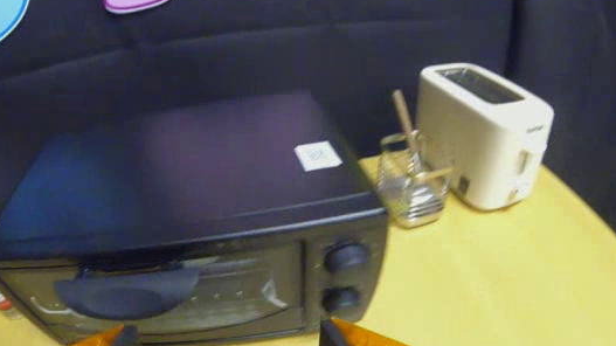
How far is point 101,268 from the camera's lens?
21.7 cm

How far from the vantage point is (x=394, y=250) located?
43.1cm

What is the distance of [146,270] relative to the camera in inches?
8.79

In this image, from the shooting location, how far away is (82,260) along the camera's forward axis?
0.21m

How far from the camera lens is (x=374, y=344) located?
0.13 m

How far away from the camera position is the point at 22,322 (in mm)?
318

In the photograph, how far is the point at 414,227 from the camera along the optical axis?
46.5 cm

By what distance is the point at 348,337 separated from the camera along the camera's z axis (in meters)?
0.13
